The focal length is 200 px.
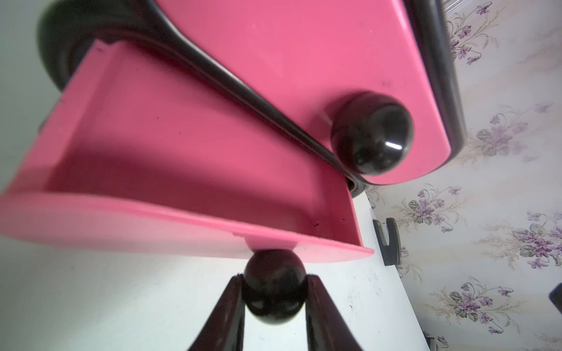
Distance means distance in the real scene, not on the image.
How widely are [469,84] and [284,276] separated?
64.1 cm

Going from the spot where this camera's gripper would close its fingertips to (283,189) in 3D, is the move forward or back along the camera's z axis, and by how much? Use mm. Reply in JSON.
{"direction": "forward", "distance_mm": 46}

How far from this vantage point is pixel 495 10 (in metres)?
0.432

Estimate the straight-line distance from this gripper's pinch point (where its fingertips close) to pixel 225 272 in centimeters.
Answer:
10.0

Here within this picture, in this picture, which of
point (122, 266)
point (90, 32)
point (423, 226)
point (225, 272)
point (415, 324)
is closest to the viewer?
point (90, 32)

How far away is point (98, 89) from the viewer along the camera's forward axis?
0.216 feet

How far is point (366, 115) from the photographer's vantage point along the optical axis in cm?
7.0

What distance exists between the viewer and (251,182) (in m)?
0.120

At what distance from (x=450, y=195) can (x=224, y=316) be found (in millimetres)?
636

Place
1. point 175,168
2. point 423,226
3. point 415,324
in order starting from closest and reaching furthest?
point 175,168 → point 415,324 → point 423,226

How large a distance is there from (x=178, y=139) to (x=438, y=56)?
0.106 meters

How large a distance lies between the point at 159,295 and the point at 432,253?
0.655 meters

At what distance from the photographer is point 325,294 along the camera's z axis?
3.10 inches

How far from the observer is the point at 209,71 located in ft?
0.222

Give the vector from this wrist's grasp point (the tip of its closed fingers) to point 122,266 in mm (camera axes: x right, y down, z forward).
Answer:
(-102, 6, 33)

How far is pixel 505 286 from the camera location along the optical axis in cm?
45.7

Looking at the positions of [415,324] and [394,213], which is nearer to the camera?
[415,324]

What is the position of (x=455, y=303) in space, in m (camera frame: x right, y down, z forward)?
(0.465, 0.320, 0.514)

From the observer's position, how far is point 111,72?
0.071m

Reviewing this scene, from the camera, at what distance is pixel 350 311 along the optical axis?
0.298 metres

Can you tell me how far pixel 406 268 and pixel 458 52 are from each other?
549 mm

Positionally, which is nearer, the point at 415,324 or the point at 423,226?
the point at 415,324

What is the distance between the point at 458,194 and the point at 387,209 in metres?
0.168

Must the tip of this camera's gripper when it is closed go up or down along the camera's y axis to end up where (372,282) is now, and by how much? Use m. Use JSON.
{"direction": "down", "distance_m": 0.150}

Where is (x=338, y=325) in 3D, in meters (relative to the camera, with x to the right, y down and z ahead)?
(0.020, 0.046, 0.064)

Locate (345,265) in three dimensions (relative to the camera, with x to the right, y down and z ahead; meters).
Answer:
(0.116, 0.147, 0.336)

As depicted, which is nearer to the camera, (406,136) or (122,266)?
(406,136)
